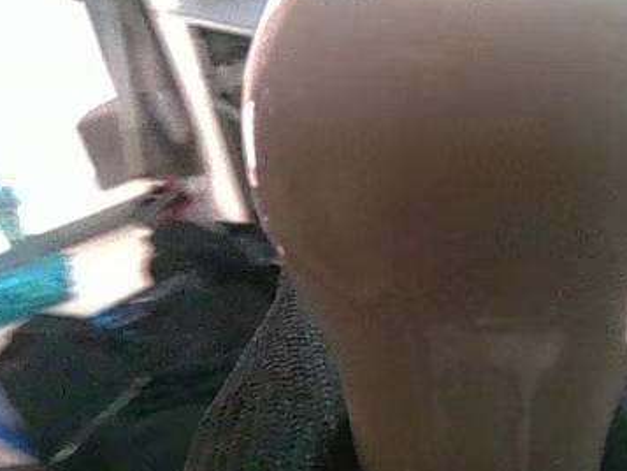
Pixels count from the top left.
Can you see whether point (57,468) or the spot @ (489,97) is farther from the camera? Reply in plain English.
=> Point (57,468) is deeper.
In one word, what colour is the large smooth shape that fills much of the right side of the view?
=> Brown
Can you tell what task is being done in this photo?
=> No, the view is too blurry and too blocked to tell what task is going on.
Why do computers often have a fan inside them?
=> A fan moves air over the hot parts to keep them from overheating.
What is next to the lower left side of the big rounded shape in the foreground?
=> Dark fabric with a woven or mesh texture is next to it.
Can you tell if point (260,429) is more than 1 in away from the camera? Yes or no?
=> yes
